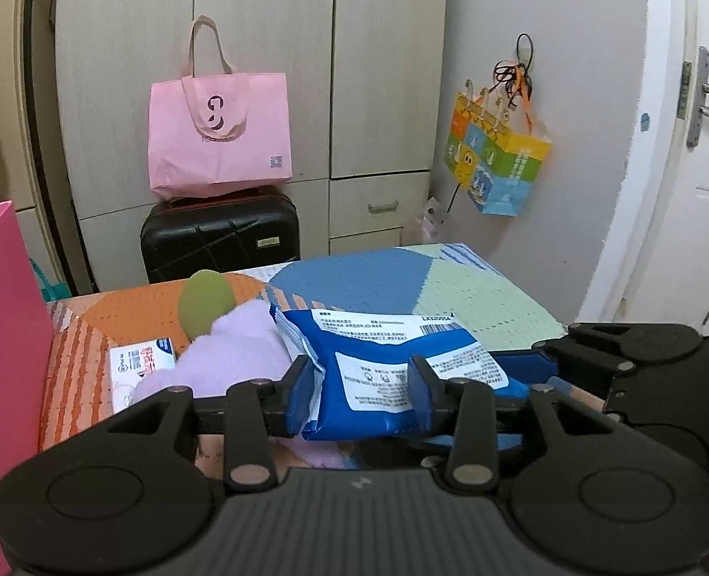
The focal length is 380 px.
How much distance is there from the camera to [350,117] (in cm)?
94.9

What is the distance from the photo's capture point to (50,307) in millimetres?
253

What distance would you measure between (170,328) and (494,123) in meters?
0.725

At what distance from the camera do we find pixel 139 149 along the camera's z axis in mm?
762

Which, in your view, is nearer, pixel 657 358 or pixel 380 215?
pixel 657 358

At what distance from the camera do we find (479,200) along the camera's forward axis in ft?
2.591

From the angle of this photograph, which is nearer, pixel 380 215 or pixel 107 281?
pixel 107 281

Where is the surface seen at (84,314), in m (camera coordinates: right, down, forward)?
(-0.222, 0.024, 0.254)

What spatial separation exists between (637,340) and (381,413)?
0.123 meters

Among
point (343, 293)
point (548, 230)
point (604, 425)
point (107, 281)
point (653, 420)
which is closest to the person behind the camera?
point (604, 425)

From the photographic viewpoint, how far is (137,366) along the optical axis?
19.1 cm

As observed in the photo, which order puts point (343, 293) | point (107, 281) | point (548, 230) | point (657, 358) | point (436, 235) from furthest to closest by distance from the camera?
point (436, 235)
point (107, 281)
point (548, 230)
point (343, 293)
point (657, 358)

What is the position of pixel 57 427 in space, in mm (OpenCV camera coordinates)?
(-180, 86, 165)

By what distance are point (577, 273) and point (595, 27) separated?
51.1 cm

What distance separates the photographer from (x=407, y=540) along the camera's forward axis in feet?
0.145

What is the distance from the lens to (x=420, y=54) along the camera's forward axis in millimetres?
919

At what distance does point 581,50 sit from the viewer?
53.8 centimetres

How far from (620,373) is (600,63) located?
2.274 feet

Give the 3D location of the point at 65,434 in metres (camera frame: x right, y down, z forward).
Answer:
(-0.170, 0.088, 0.163)

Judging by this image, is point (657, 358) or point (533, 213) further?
point (533, 213)

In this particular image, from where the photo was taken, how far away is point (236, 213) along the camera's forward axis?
759mm

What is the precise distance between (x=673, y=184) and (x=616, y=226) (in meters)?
0.184

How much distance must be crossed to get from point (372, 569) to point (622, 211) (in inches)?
29.86
